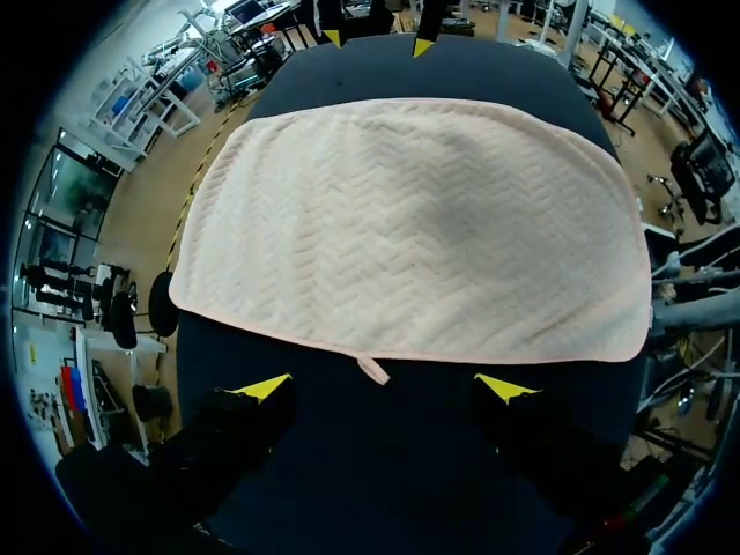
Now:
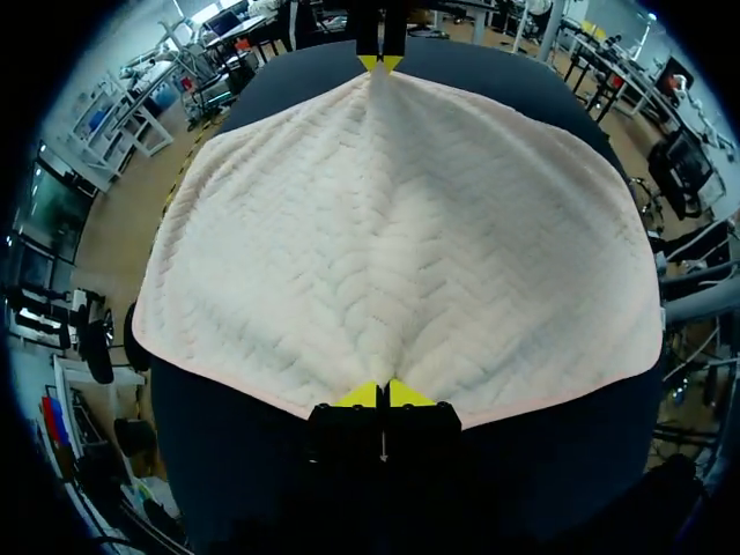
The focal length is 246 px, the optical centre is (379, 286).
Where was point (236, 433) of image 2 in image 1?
[248, 369]
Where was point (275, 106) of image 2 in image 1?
[296, 102]
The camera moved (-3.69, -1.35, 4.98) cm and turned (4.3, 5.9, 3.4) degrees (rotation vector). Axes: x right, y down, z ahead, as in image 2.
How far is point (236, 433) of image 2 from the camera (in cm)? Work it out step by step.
In image 1: (248, 369)
Lens distortion: too large to triangulate
Depth by eye ≈ 17.2 cm
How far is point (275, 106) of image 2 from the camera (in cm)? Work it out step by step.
In image 1: (296, 102)
Lens distortion: too large to triangulate
Depth by eye ≈ 26.4 cm
